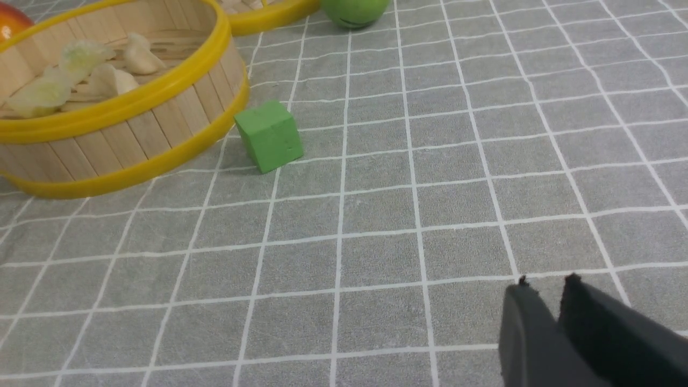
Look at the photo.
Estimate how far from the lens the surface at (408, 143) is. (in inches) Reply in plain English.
The surface at (408, 143) sits about 14.1 inches away.
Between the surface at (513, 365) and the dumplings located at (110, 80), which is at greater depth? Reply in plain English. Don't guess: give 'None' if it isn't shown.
The dumplings located at (110, 80) is the farther one.
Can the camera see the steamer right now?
yes
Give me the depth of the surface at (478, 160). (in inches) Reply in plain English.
13.1 inches from the camera.
